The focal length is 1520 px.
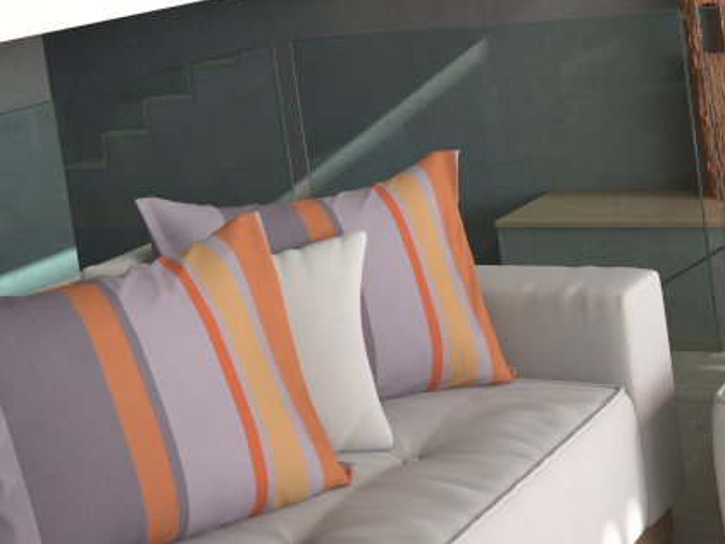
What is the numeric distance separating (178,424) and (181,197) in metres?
2.08

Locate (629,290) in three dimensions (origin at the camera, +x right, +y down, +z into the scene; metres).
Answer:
(0.52, 0.03, 3.03)

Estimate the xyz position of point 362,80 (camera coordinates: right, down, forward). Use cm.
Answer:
(0, -60, 476)

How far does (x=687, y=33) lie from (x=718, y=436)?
11.4 feet

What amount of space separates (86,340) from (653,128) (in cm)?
226

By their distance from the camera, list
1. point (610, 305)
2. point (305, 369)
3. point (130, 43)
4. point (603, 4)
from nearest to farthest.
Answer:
point (305, 369)
point (610, 305)
point (603, 4)
point (130, 43)

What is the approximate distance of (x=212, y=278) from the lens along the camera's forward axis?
2644 mm

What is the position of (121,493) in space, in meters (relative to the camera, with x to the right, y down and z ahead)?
(-0.37, 0.34, 2.46)

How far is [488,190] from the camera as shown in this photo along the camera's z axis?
463 centimetres

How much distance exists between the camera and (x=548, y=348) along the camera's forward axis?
3.11 m

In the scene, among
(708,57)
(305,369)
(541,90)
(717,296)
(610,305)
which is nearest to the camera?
(305,369)

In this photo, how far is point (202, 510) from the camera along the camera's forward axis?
2540mm

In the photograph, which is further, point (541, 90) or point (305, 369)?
point (541, 90)

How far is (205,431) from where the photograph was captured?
253cm

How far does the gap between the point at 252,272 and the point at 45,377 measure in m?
0.45

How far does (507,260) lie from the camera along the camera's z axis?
4663 millimetres

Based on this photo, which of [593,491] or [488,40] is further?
[488,40]

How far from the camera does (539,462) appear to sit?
2.72 m

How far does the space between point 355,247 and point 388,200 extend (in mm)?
186

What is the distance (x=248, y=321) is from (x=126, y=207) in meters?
1.75

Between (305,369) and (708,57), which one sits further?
(708,57)

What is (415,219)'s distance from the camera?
10.1 ft

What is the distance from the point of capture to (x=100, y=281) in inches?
102
